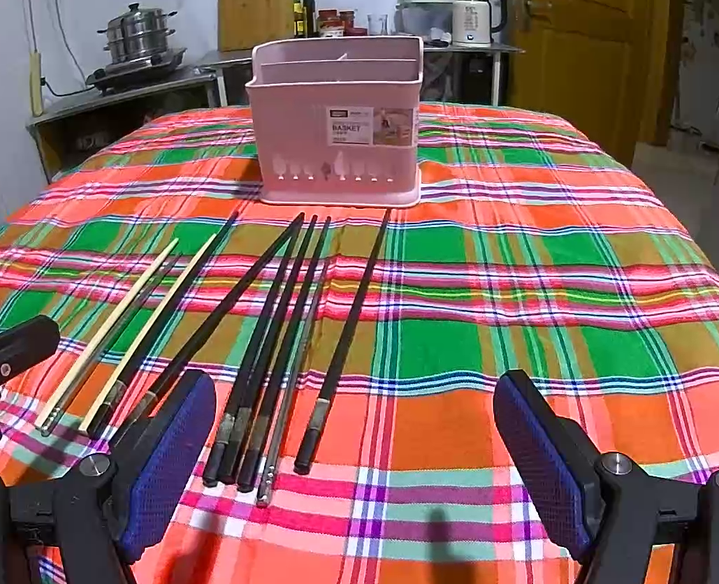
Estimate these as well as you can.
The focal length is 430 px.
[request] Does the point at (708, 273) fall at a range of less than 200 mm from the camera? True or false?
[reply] False
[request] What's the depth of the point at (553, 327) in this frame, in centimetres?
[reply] I'd estimate 23.8 cm.
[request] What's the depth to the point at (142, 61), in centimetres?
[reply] Looks like 119.4 cm.
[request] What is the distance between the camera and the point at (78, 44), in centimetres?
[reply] That's 137.3 cm.
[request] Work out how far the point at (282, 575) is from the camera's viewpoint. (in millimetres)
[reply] The point at (282, 575) sits about 138 mm away.
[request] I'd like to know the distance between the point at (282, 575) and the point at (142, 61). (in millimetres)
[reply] It comes to 1563 mm.
